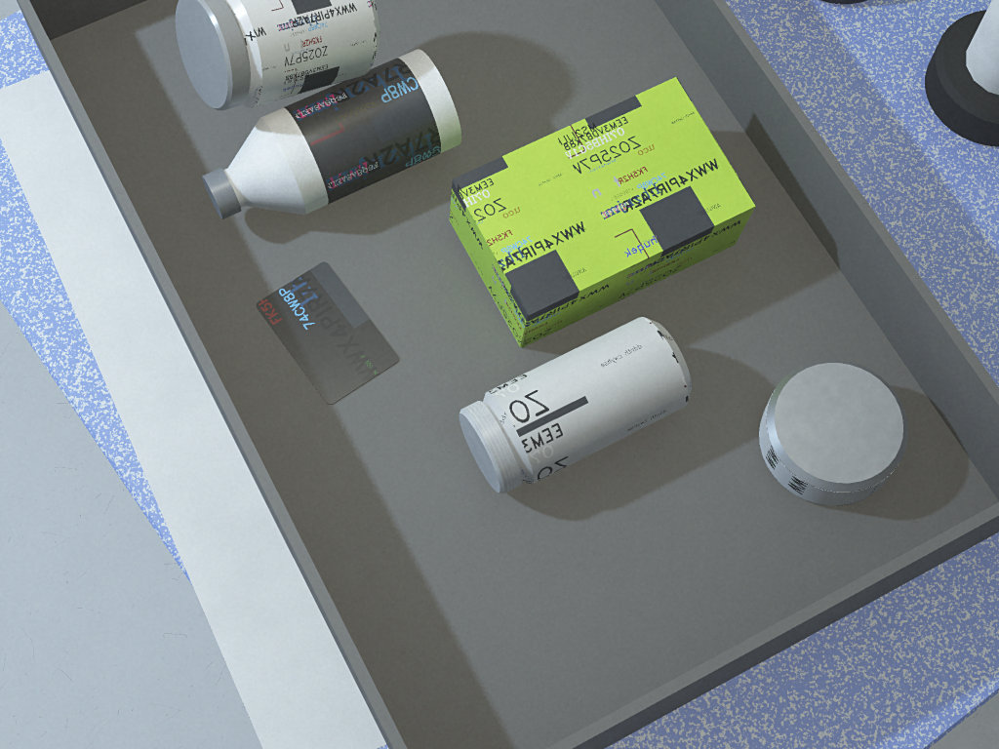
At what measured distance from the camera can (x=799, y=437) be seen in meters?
0.93

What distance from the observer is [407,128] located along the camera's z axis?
0.98 metres

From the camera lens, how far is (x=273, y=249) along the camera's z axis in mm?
1008

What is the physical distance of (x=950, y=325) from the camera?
91.5 cm

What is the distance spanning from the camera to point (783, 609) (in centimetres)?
92.1

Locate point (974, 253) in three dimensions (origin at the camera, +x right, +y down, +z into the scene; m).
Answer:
(0.310, -0.079, 1.018)

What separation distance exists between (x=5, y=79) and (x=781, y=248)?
534 mm

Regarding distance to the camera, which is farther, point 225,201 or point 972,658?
point 225,201

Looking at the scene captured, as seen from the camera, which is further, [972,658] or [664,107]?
[664,107]

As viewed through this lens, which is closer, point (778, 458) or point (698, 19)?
point (778, 458)

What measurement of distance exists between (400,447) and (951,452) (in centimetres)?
33.9

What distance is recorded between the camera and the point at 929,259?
1.02m

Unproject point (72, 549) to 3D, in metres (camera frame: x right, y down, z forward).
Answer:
(-0.455, 0.187, 1.664)

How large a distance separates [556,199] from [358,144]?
13.0 centimetres

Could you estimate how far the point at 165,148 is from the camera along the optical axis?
103.6 cm

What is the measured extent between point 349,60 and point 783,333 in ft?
1.05

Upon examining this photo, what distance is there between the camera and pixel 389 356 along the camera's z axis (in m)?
0.98
